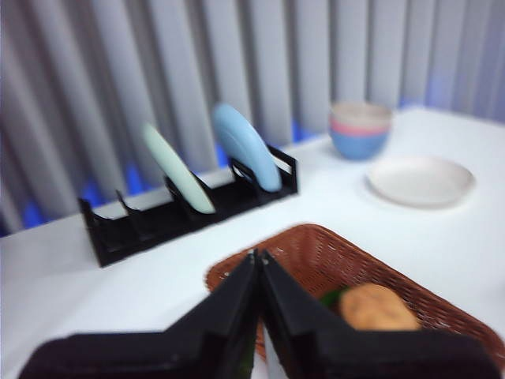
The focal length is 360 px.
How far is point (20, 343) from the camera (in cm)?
45.5
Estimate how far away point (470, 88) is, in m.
1.28
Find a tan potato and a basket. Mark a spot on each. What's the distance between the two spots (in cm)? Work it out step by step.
Tan potato: pixel (371, 307), depth ~ 35.8 cm
Basket: pixel (321, 260), depth ~ 51.4 cm
Offset in the image plane ~ 2.7 cm
Depth offset = 51.4 - 35.8 = 15.6 cm
Distance = sqrt(offset in the image plane**2 + depth offset**2) = sqrt(2.7**2 + 15.6**2) = 15.8 cm
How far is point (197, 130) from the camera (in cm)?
83.2
